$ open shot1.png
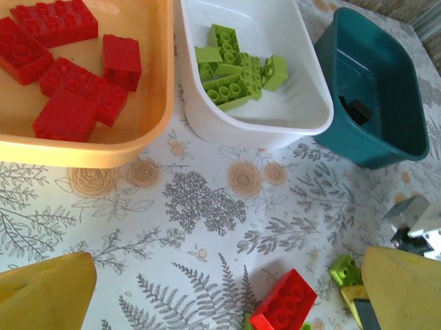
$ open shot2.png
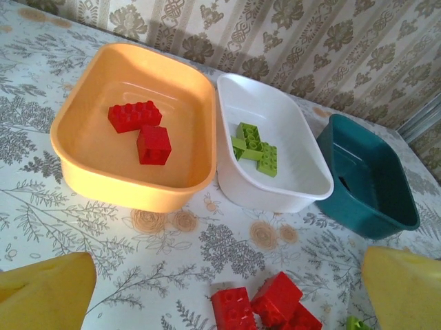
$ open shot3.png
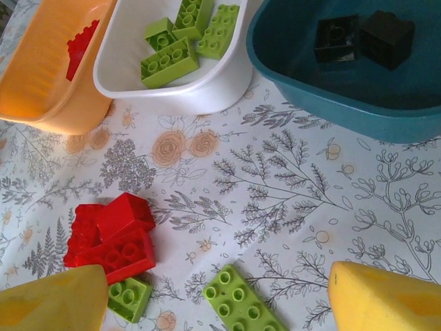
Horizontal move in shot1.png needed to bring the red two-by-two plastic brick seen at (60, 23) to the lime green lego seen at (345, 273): right.
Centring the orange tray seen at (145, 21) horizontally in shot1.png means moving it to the right.
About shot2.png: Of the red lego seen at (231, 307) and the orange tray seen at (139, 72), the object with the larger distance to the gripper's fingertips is the orange tray.
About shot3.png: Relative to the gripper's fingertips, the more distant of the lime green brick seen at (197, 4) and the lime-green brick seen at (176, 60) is the lime green brick.
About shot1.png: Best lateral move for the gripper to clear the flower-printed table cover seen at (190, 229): right.
